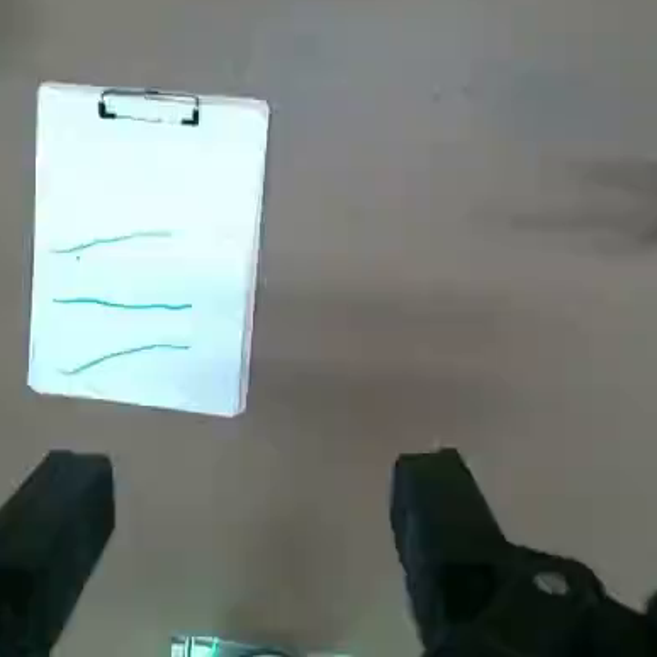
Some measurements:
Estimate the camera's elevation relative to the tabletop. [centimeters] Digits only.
62.4

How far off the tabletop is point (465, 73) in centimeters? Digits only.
0.0

